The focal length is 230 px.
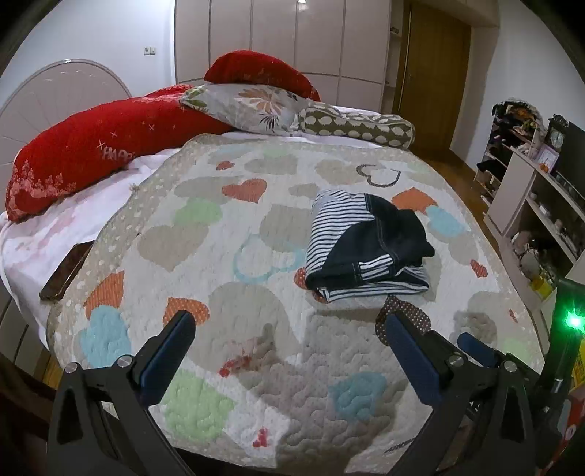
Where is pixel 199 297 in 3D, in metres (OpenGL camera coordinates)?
(-0.110, -0.063, -0.254)

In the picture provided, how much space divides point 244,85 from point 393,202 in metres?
0.694

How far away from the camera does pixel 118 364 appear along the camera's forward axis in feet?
0.189

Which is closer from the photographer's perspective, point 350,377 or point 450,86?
point 350,377

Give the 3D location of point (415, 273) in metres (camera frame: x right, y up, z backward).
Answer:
(0.159, -0.035, -0.254)

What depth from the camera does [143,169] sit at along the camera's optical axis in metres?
0.542

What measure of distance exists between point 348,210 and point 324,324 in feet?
0.490

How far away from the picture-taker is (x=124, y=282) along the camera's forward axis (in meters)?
0.257

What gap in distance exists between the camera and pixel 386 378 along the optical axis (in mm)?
186

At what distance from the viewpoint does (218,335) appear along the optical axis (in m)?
0.219

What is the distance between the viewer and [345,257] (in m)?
0.251

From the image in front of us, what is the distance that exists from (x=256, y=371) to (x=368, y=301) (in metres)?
0.152

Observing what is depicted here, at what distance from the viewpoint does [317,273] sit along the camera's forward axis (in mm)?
249

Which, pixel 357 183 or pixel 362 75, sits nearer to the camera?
pixel 357 183

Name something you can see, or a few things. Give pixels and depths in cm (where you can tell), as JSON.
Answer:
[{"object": "pants", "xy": [366, 248], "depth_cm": 25.9}, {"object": "headboard", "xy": [55, 95]}, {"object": "bolster", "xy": [358, 126], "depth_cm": 66.3}, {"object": "quilt", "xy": [256, 226], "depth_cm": 35.1}]

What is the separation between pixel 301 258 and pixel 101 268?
1.061ft

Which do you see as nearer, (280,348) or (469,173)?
(280,348)

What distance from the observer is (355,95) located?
171.6cm
